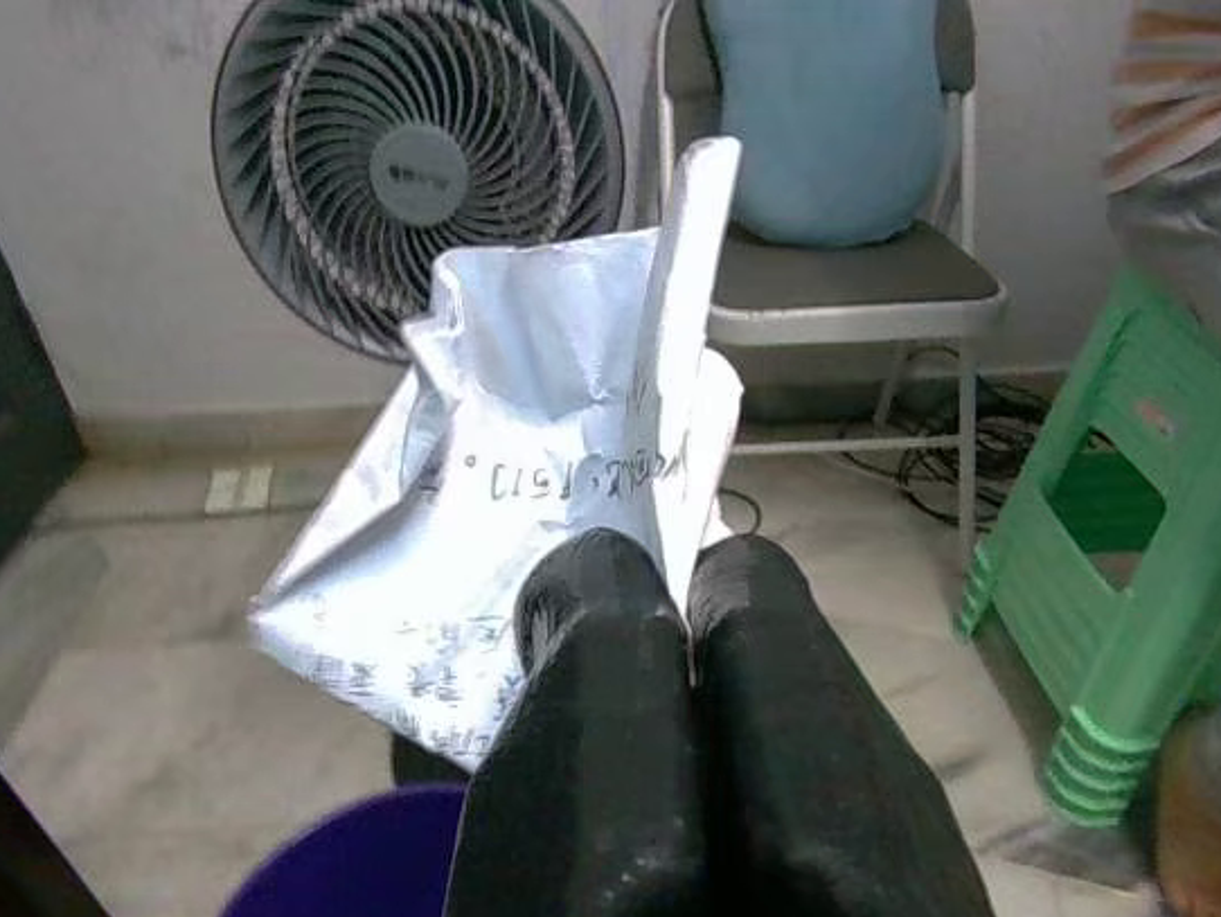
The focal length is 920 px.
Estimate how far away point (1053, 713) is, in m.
1.044
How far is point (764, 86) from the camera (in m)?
1.120
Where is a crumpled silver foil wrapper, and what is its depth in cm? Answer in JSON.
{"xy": [537, 519], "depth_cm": 12.9}
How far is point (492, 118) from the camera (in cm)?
57.6
